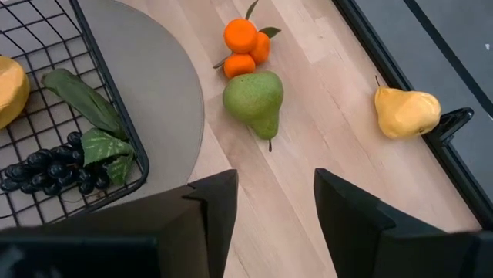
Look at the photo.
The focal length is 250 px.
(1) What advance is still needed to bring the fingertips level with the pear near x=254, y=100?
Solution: 20.4 cm
